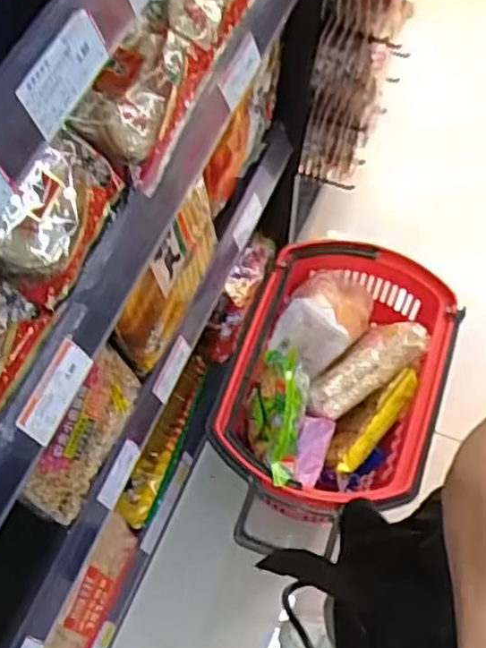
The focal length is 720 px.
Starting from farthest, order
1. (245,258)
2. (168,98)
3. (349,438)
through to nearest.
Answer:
(245,258)
(349,438)
(168,98)

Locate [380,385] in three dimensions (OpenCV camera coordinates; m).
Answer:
(0.218, 0.098, 1.136)

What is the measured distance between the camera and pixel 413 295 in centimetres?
127.0

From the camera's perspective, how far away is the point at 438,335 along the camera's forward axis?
1179 mm

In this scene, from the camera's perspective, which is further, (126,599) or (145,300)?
(126,599)

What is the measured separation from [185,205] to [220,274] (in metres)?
0.501

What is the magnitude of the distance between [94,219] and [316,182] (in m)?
0.731

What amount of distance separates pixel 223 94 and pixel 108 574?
70.8cm

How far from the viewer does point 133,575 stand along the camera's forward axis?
3.906 feet

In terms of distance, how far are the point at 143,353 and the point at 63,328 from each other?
0.909ft

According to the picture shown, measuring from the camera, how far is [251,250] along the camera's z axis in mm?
1386

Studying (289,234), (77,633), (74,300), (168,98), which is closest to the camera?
(74,300)

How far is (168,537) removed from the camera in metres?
1.324

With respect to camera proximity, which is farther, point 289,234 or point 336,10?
point 289,234

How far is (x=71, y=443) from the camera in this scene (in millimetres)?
844

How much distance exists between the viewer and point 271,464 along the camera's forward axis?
1.047 m

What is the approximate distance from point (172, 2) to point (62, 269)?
0.322 metres

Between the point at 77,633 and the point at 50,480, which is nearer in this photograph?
the point at 50,480

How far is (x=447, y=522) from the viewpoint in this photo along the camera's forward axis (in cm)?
28.4

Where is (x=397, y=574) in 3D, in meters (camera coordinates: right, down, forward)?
(0.092, 0.147, 0.409)

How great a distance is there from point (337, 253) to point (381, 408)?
11.09 inches

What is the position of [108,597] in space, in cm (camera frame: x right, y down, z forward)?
(-21.5, 43.6, 109.8)

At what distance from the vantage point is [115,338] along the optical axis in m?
0.880
